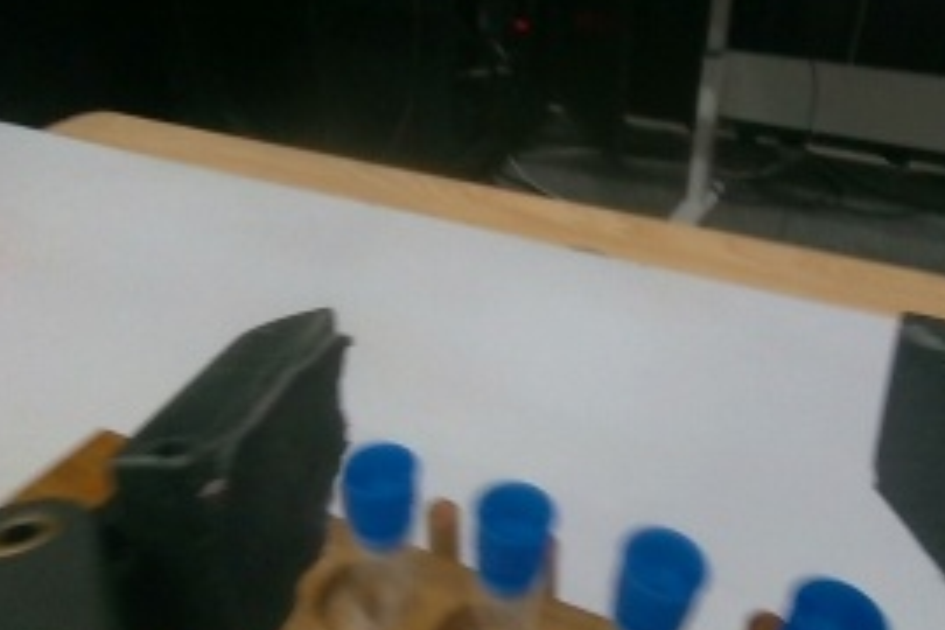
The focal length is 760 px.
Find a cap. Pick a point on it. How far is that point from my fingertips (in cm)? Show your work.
Where the fingertips would meet: pixel (594, 361), depth ≈ 11.2 cm
Cap: pixel (663, 575), depth ≈ 13.5 cm
Forward = object depth - fingertip depth = 13.5 - 11.2 = 2.3 cm
Right of the fingertips ≈ 1.4 cm
Down from the fingertips ≈ 3.9 cm
Total distance = √(forward² + right² + down²) = √(2.3² + 1.4² + 3.9²) = 4.7 cm
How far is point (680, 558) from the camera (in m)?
0.138
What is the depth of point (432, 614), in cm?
17.2
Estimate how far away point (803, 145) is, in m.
2.151
